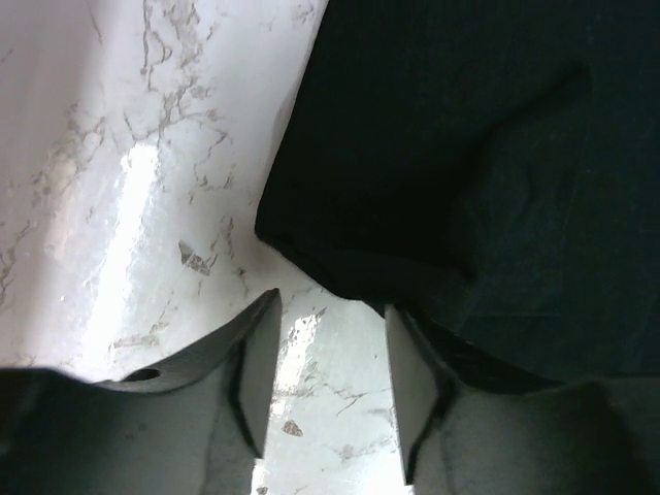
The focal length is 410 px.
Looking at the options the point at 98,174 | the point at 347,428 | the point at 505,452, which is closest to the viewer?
the point at 505,452

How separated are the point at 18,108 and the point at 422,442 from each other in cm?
15.0

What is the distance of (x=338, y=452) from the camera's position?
18.8 cm

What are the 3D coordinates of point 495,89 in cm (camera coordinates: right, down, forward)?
(6.5, -6.5, 16.4)

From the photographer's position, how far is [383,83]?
0.494 ft

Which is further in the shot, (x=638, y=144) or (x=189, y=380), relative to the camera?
(x=638, y=144)

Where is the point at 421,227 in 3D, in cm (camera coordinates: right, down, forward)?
(3.5, -0.9, 16.7)

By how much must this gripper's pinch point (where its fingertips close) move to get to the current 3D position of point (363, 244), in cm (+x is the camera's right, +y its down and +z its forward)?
(1.3, -2.0, 1.3)

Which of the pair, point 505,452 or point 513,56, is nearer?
point 505,452

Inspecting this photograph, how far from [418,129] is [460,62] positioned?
0.031 metres

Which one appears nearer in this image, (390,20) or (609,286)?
(390,20)

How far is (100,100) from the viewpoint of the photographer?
0.129 metres

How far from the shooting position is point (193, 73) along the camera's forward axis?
0.135 metres

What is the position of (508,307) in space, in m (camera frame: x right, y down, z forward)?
(0.082, 0.028, 0.189)

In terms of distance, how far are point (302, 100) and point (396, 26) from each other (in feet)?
0.146

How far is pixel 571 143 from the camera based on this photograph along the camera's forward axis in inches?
7.12

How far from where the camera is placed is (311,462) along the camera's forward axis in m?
0.185

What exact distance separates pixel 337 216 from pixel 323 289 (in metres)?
0.031

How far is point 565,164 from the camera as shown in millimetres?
182

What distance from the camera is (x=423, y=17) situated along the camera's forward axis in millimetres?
149

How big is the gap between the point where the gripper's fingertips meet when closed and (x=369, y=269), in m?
0.020

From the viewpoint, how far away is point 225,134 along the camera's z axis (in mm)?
142

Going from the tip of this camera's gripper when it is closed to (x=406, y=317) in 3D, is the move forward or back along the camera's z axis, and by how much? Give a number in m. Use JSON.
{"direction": "back", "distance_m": 0.038}

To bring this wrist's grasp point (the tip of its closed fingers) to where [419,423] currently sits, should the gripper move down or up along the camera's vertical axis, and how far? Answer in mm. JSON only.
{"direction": "down", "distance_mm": 21}

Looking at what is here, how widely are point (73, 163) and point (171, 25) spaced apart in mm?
55

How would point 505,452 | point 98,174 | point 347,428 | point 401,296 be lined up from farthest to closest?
point 347,428
point 401,296
point 98,174
point 505,452

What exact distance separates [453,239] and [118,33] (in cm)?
14.1
